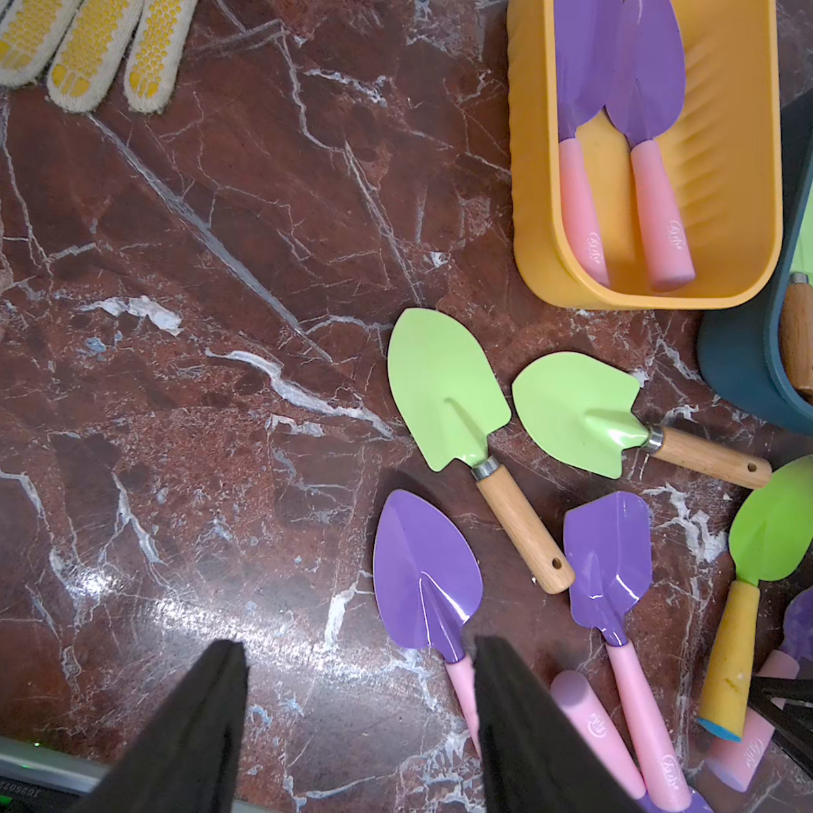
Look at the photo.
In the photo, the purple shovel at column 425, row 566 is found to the right of the gripper.
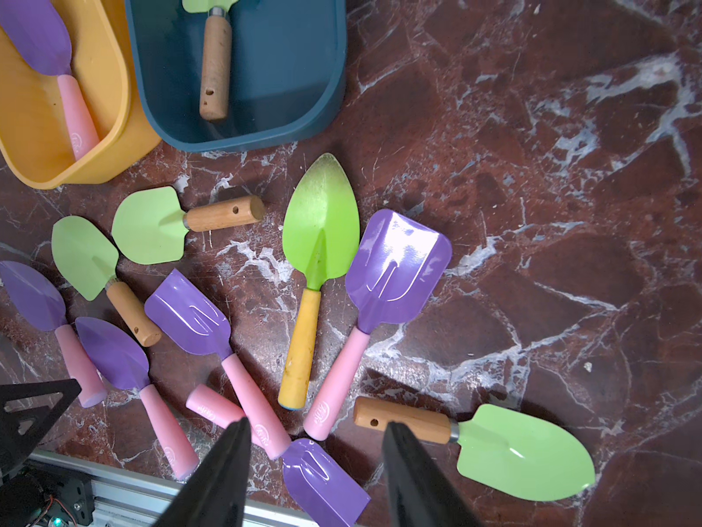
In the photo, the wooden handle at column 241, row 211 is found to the left of the gripper.
